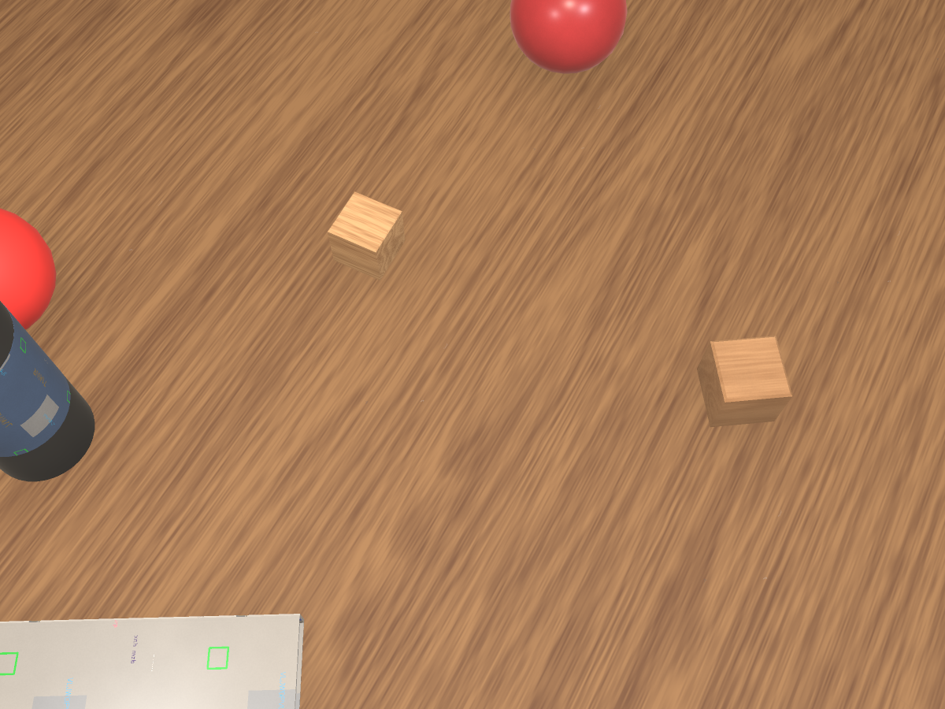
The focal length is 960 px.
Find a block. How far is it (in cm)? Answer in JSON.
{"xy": [743, 381], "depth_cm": 54.4}
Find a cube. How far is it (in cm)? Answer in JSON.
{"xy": [367, 235], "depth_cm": 59.2}
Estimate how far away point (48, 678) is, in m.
0.490
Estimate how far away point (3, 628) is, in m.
0.502
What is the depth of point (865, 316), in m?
0.609
